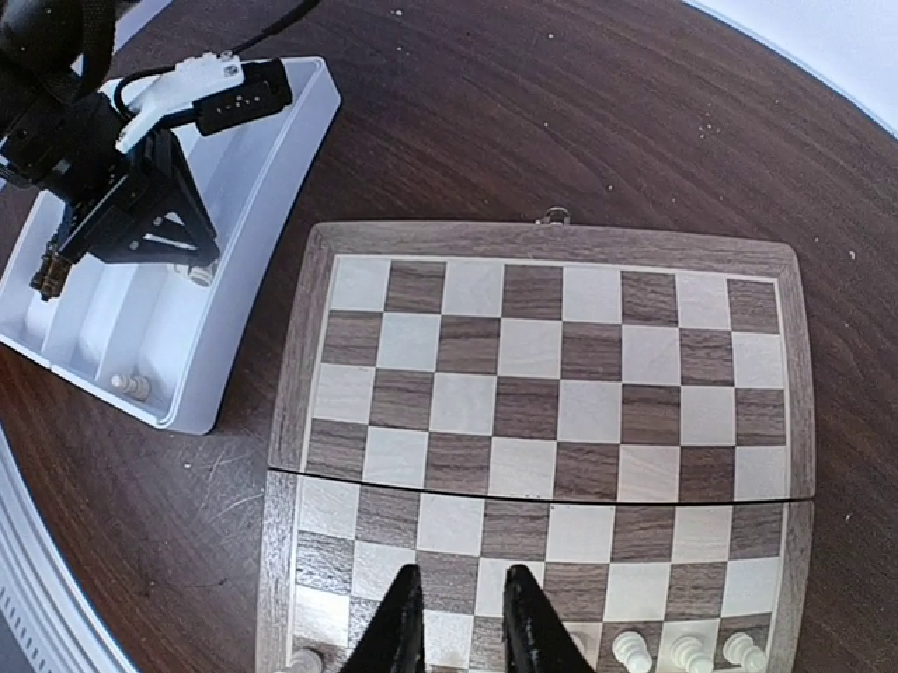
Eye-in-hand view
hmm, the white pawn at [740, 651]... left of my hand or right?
Right, that's it.

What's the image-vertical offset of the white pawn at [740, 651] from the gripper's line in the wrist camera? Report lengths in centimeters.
12.0 centimetres down in the tool frame.

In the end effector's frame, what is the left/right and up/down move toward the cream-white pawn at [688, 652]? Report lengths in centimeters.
Move the gripper 10.9 centimetres to the right and 12.2 centimetres down.

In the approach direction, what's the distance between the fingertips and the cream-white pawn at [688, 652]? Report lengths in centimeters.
Around 3.5 centimetres to go.

